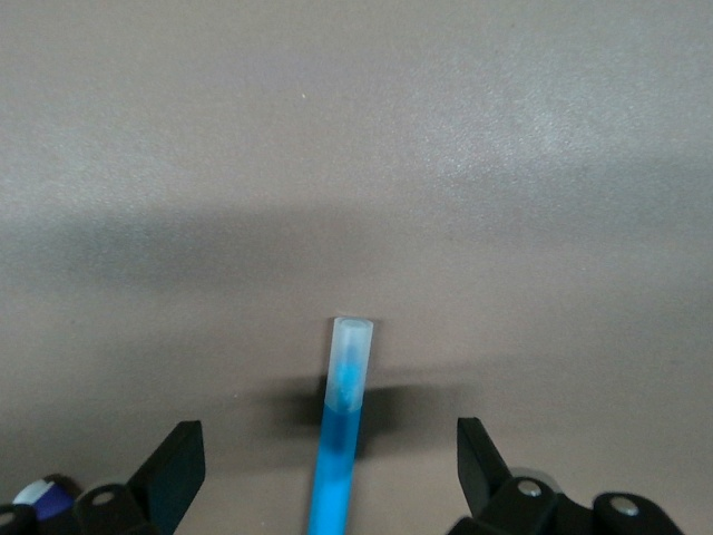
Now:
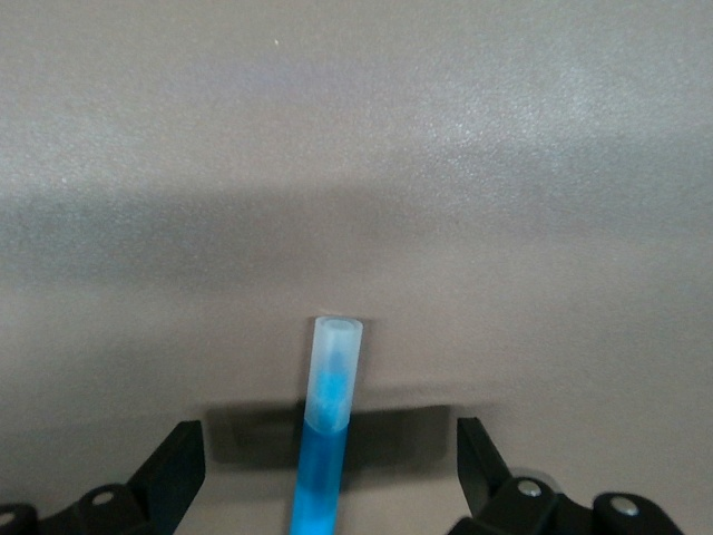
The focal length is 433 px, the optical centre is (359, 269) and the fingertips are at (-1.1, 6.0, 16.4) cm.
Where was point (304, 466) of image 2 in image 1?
[325, 440]
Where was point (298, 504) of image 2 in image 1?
[319, 472]
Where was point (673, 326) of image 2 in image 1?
[636, 325]
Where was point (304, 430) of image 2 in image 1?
[325, 410]
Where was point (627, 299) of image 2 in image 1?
[595, 302]
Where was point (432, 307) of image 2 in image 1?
[431, 309]
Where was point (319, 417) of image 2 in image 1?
[337, 400]
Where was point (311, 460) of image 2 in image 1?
[330, 435]
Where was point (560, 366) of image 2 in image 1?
[541, 358]
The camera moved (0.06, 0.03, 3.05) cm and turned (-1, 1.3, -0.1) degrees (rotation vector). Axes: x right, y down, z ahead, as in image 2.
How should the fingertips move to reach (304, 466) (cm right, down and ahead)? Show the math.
In image 1: (325, 440)
Lens distortion: small
Without the rotation = (325, 440) rotated by (1, -1.3, 0.1) degrees = (315, 432)
Shift in y = 432 - 466 = -34 px
Pixels from centre = 432 - 269 = 163 px
Depth = (focal length · move down - pixels from centre · move ahead) / shift = (433 · 0.03 - 163 · 3.05) / (-34) = (12.99 - 497.15) / (-34) = -484.16 / (-34) = 14.2 cm
Right of the camera = (x - centre x) · depth / focal length = (304 - 359) · 14.2 / 433 = -1.8 cm
Down from the camera = (y - centre y) · depth / focal length = (466 - 269) · 14.2 / 433 = 6.5 cm
Offset = (right, down, depth) - fingertips = (-1.8, 6.5, 14.2) - (-1.1, 6.0, 16.4) = (-0.7, 0.5, -2.2) cm
Between the fingers? yes
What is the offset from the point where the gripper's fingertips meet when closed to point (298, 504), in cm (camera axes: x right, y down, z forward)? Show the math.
In image 1: (319, 472)
Lens distortion: small
Without the rotation = (319, 472) rotated by (1, -1.3, 0.1) degrees = (309, 463)
Shift in y = 463 - 504 = -41 px
Pixels from centre = 463 - 269 = 194 px
Depth = (focal length · move down - pixels from centre · move ahead) / shift = (433 · 0.03 - 194 · 3.05) / (-41) = (12.99 - 591.7) / (-41) = -578.71 / (-41) = 14.1 cm
Right of the camera = (x - centre x) · depth / focal length = (298 - 359) · 14.1 / 433 = -2.0 cm
Down from the camera = (y - centre y) · depth / focal length = (504 - 269) · 14.1 / 433 = 7.7 cm
Offset = (right, down, depth) - fingertips = (-2.0, 7.7, 14.1) - (-1.1, 6.0, 16.4) = (-0.9, 1.7, -2.3) cm
Between the fingers? maybe
